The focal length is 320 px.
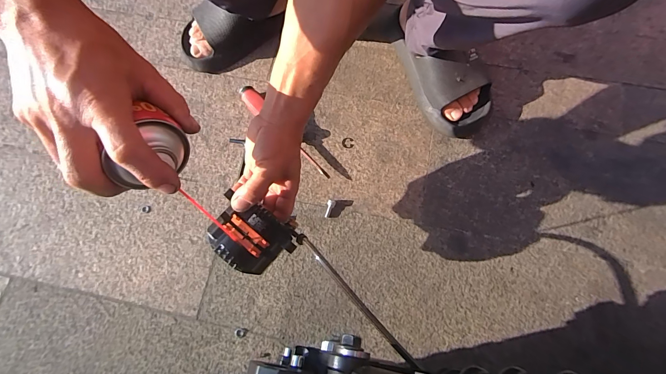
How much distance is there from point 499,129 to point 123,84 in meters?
0.520

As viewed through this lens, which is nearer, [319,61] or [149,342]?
[319,61]

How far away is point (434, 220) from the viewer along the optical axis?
49.1cm

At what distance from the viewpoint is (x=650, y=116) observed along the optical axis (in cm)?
51.7

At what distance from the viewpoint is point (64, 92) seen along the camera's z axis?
20.0cm

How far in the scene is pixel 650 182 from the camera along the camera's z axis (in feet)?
1.610

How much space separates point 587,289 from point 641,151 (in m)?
0.245

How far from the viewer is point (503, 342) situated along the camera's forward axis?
445 millimetres

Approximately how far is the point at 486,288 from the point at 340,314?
0.715 feet

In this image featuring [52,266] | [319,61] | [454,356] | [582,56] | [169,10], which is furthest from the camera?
[169,10]

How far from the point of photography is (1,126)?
55.4 centimetres

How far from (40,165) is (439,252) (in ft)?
2.204

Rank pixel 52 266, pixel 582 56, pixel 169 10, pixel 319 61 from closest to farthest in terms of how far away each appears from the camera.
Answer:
pixel 319 61
pixel 52 266
pixel 582 56
pixel 169 10

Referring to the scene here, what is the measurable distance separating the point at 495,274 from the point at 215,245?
0.394 metres

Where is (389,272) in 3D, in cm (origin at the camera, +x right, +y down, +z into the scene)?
(8.5, 12.8, 47.2)

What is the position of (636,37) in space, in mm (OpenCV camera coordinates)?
(534, -263, 555)

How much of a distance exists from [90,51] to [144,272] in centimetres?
37.2

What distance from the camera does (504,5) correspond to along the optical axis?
0.245 metres

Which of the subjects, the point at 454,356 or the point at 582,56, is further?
the point at 582,56

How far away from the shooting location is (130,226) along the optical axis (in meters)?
0.500

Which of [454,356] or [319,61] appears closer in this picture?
[319,61]

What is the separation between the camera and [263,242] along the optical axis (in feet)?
1.112

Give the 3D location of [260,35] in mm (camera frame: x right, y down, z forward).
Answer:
(-129, -270, 561)
